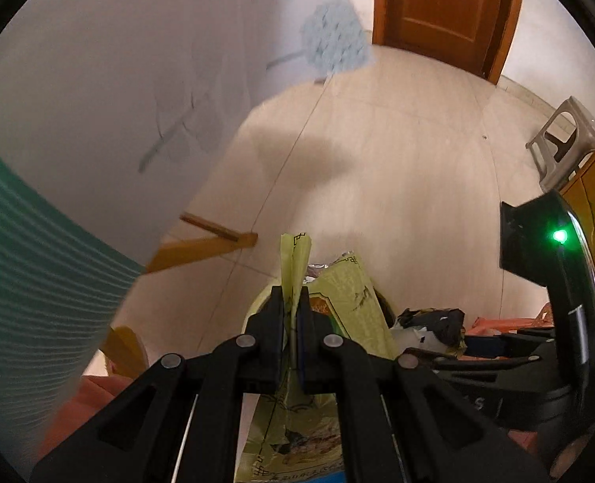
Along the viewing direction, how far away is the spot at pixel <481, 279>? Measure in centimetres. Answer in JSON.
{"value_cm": 59.7}

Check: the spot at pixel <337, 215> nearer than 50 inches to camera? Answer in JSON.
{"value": true}

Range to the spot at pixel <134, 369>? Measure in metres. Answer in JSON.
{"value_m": 0.312}

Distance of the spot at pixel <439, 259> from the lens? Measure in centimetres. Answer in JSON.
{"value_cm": 63.8}

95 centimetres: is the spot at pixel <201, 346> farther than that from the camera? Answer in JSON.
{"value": false}

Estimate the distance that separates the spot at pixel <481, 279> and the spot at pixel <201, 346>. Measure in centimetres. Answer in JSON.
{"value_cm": 85.2}

